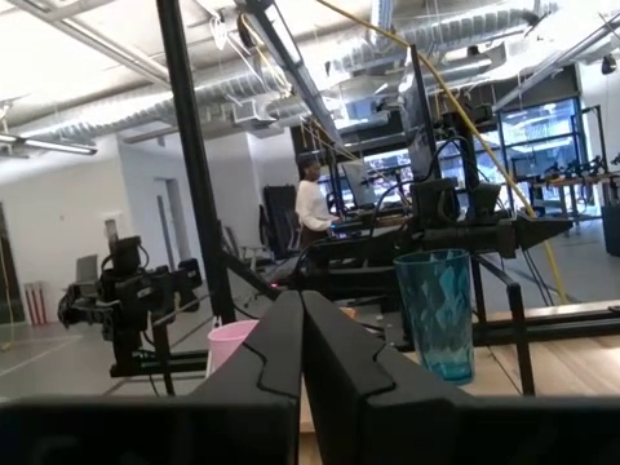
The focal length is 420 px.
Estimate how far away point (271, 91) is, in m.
4.657
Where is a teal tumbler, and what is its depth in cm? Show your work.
Location: (433, 271)
Edges: (405, 319), (471, 315)
Apparent size = sqrt((471 - 405)^2 + (319 - 315)^2) = 66 px
Real size ≈ 7.6 cm
Depth = focal length * real size / apparent size = 420 * 7.6 / 66 = 48.4 cm
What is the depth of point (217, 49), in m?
4.028
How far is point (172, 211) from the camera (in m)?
5.517
